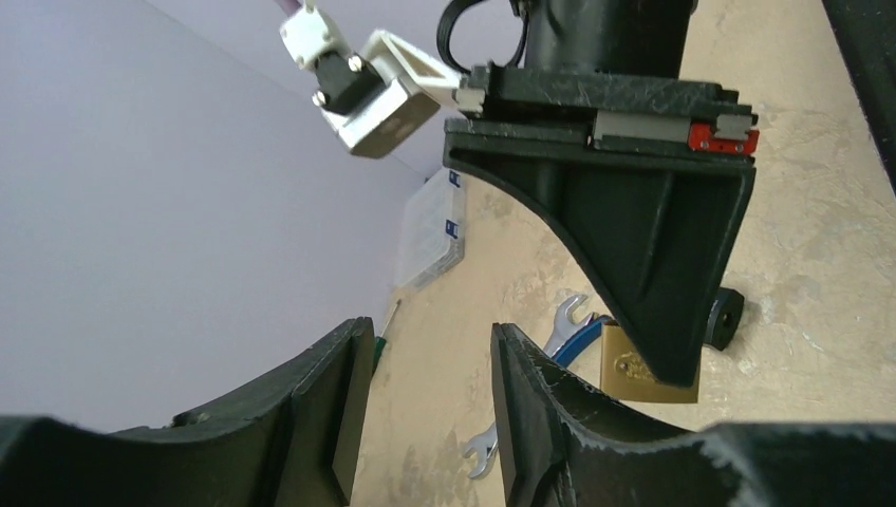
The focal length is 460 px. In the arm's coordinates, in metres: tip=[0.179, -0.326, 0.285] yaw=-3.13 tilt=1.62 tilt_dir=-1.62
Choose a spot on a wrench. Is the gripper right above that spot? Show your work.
Wrench: at (483, 443)
Going straight down, the gripper lands at: (801, 504)
Error right in the image ≈ -0.259 m
Error up in the image ≈ 0.122 m
Image right, in the arm's axes = (cos(yaw), sin(yaw)) = (cos(-3.13), sin(-3.13)) = (-1.000, -0.012)
Image up, in the arm's axes = (-sin(yaw), cos(yaw)) = (0.012, -1.000)
Move = error right · image right + error up · image up = -0.259 · (-1.000, -0.012) + 0.122 · (0.012, -1.000) = (0.260, -0.119) m
New position = tip + move = (0.179, -0.326) + (0.260, -0.119) = (0.439, -0.445) m
Distance to move = √(0.260² + (-0.119)²) = 0.286 m
Lined up (within 0.02 m)? 0.286 ≥ 0.02, so no
